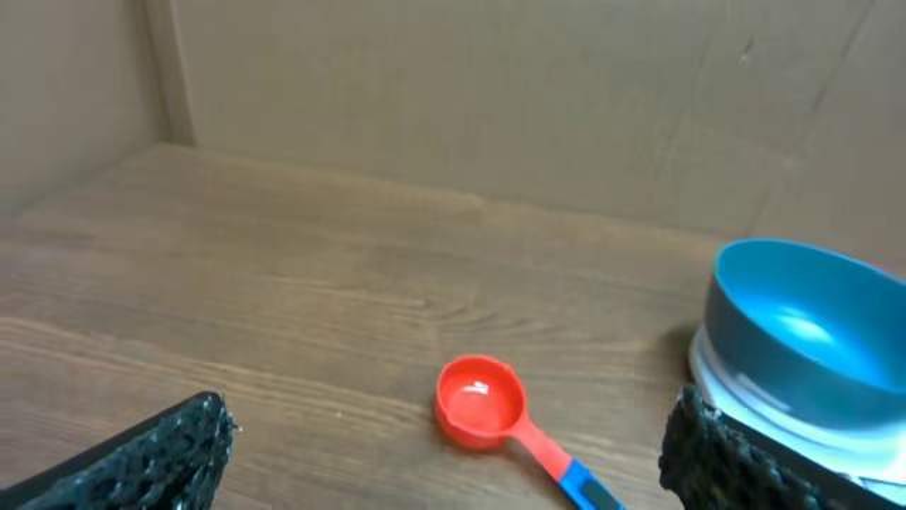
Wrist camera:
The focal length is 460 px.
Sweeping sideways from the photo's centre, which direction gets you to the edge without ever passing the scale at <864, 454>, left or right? left
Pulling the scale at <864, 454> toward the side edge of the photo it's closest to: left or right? right
